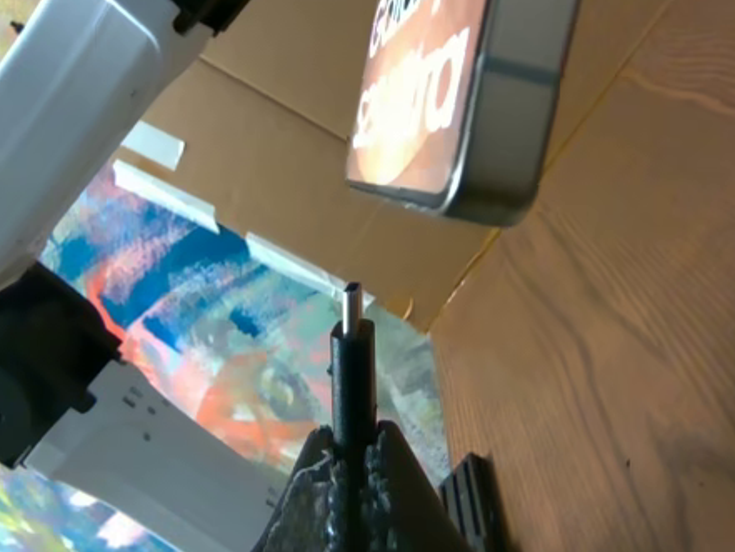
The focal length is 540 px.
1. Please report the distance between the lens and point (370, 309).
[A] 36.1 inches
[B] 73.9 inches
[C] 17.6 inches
A
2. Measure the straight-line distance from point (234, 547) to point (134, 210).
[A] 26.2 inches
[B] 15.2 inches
A
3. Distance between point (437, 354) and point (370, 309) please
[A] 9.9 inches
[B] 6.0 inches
B
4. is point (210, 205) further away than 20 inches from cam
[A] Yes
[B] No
A
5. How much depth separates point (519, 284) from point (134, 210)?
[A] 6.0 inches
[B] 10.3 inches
A
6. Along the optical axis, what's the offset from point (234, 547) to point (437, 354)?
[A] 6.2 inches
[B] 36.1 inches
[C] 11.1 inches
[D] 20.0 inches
D
